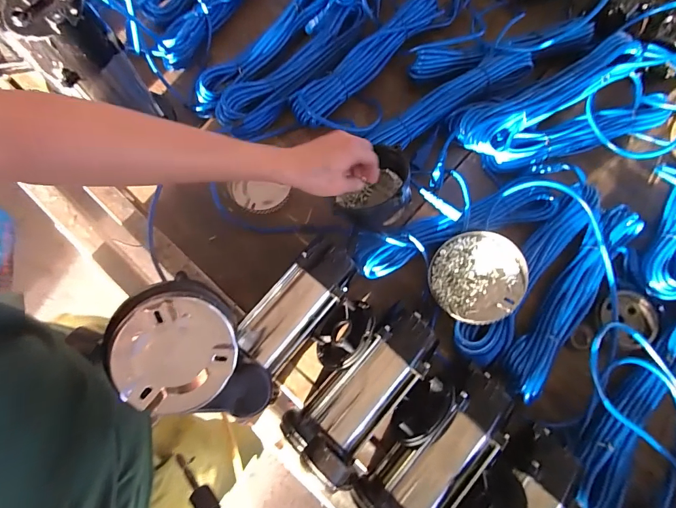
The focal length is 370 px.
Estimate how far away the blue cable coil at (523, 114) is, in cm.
64.1
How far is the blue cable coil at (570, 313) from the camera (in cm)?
58.1
